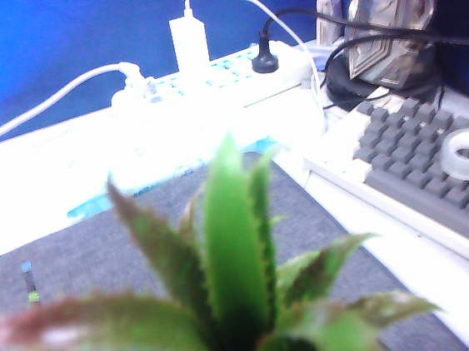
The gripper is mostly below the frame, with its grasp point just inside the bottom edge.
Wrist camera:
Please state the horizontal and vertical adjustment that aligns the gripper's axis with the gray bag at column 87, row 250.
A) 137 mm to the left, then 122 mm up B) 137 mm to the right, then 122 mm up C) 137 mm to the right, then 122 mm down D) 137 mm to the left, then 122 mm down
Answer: D) 137 mm to the left, then 122 mm down
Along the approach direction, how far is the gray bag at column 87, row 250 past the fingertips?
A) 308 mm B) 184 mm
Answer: B) 184 mm
